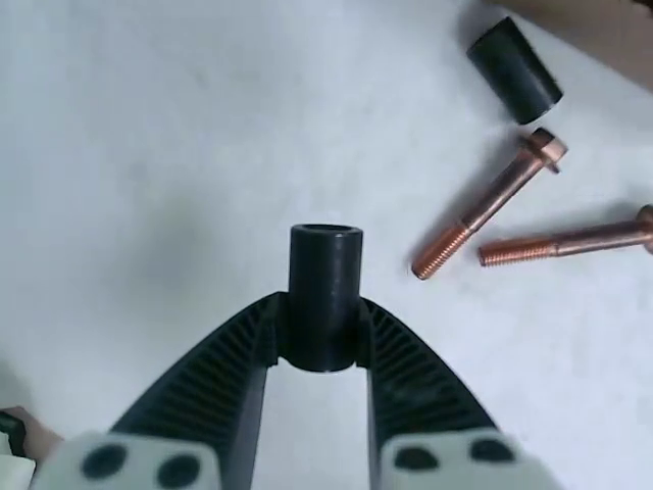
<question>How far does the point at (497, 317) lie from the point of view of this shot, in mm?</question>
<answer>206 mm</answer>
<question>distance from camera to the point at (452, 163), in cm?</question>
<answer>18.5 cm</answer>
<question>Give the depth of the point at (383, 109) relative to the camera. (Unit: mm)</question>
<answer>179 mm</answer>
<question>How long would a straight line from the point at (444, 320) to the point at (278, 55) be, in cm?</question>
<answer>13.1 cm</answer>
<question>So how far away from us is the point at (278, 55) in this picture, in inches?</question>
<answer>6.9 in</answer>
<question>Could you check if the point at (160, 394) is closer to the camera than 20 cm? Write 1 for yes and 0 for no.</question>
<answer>1</answer>
